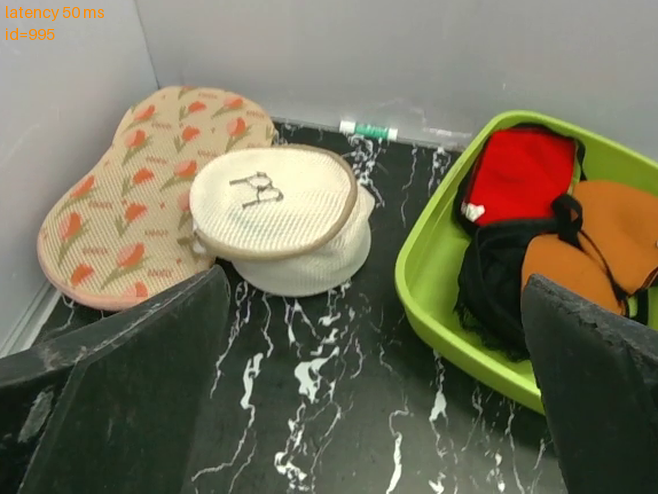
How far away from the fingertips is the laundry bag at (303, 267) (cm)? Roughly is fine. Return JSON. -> {"result_cm": 32}
